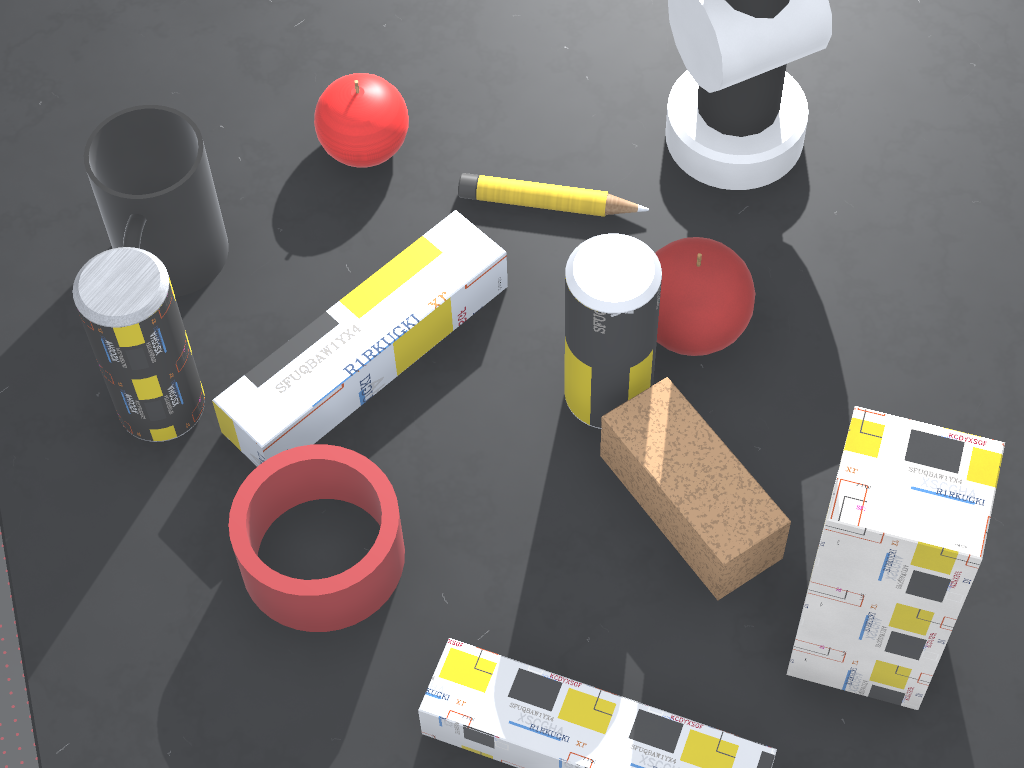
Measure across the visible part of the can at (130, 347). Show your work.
Physical span ≈ 5.1 cm
Opposite edges: (96, 359), (184, 330)
Span in the image = sqrt((184 - 96)^2 + (359 - 330)^2) = 93 px
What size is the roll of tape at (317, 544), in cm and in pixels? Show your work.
Physical span ≈ 10.6 cm
Opposite edges: (301, 446), (332, 630)
Span in the image = sqrt((332 - 301)^2 + (630 - 446)^2) = 187 px
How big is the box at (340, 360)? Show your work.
Physical span ≈ 20.1 cm
Opposite edges: (234, 444), (493, 241)
Span in the image = sqrt((493 - 234)^2 + (444 - 241)^2) = 329 px
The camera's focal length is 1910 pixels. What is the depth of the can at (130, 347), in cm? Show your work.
Depth = focal length * physical span / span in the image = 1910 * 5.1 / 93 = 104.7 cm
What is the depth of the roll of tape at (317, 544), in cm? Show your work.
Depth = focal length * physical span / span in the image = 1910 * 10.6 / 187 = 108.3 cm
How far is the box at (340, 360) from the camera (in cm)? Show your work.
Depth = focal length * physical span / span in the image = 1910 * 20.1 / 329 = 116.7 cm
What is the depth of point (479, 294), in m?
1.18
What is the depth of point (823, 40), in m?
1.16
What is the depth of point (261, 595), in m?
1.07
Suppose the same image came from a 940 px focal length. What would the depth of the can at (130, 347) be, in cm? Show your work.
Depth = focal length * physical span / span in the image = 940 * 5.1 / 93 = 51.5 cm
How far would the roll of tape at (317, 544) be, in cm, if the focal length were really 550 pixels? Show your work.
Depth = focal length * physical span / span in the image = 550 * 10.6 / 187 = 31.2 cm
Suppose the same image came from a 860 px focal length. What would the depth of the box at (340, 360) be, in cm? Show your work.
Depth = focal length * physical span / span in the image = 860 * 20.1 / 329 = 52.5 cm
